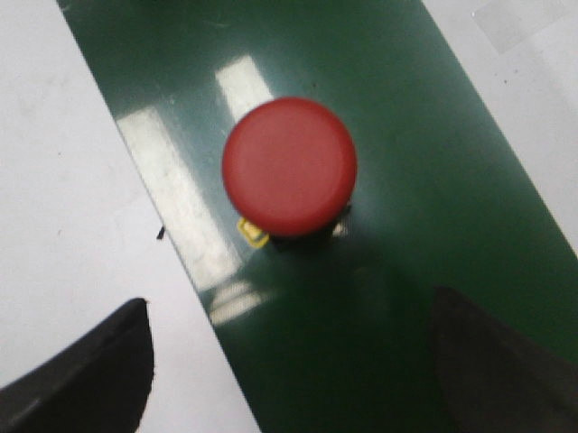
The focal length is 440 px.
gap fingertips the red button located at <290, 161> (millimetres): 54
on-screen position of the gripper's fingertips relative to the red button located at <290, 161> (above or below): below
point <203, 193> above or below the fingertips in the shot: above
